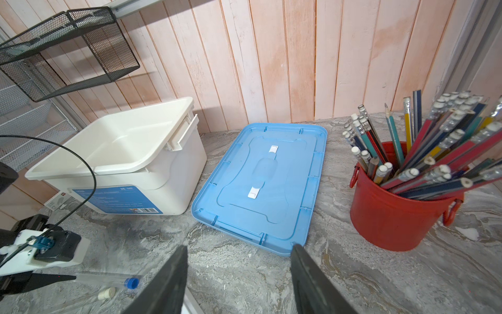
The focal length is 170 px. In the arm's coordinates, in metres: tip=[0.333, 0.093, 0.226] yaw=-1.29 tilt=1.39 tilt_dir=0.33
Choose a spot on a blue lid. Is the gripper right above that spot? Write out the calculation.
Blue lid: at (260, 185)
Going straight down, the gripper lands: below the image
Error right in the image ≈ -0.001 m
Error up in the image ≈ 0.225 m
Image right, in the arm's axes = (cos(yaw), sin(yaw)) = (cos(-1.29), sin(-1.29)) = (0.277, -0.961)
Image up, in the arm's axes = (-sin(yaw), cos(yaw)) = (0.961, 0.277)
Move = error right × image right + error up × image up = -0.001 × (0.277, -0.961) + 0.225 × (0.961, 0.277) = (0.216, 0.063) m
Goal = tip + move = (0.333, 0.093) + (0.216, 0.063) = (0.549, 0.156) m
Length of the move = √(0.216² + 0.063²) = 0.225 m
Lined up (within 0.02 m)? 0.225 ≥ 0.02, so no
